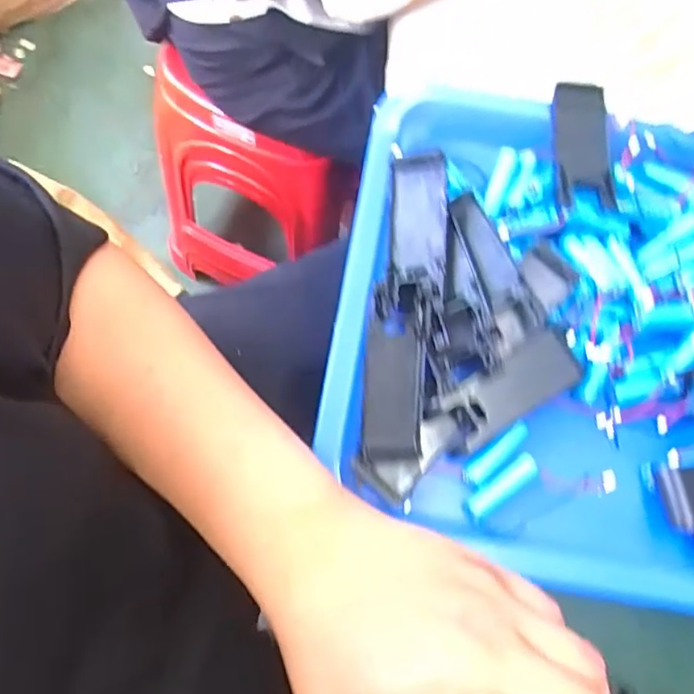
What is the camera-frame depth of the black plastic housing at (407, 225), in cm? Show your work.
Edge pixels: (426, 154), (406, 310)
Actual span parallel to the image plane ≈ 10.0 cm
Span in the image = sqrt((426 - 406)^2 + (310 - 154)^2) = 157 px
Focal length ≈ 570 px
Depth = focal length * actual span / span in the image = 570 * 10.0 / 157 = 36.3 cm
